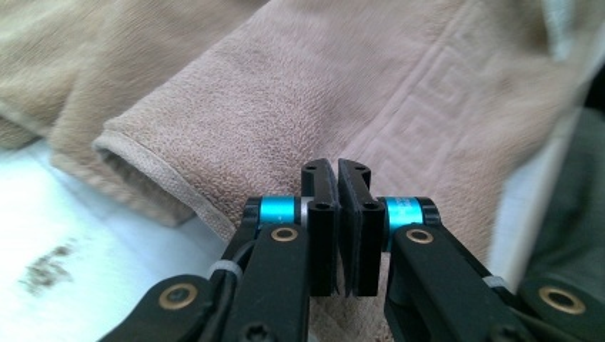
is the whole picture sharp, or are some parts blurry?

some parts are blurry, especially towards the edges

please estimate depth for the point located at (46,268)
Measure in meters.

0.140 m

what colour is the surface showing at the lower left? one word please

white

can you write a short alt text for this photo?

a black robot gripper with blue bands held closed in front of a beige towel with a woven key-pattern border.

